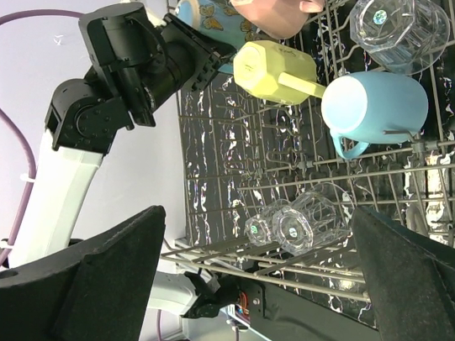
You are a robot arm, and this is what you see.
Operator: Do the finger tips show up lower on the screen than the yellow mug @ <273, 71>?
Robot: yes
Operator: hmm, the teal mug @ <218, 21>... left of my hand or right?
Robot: left
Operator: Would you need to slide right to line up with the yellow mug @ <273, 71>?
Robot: yes
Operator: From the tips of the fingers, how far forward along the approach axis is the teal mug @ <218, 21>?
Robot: 42 centimeters
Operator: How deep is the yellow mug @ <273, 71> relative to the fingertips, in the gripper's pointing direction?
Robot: 29 centimeters
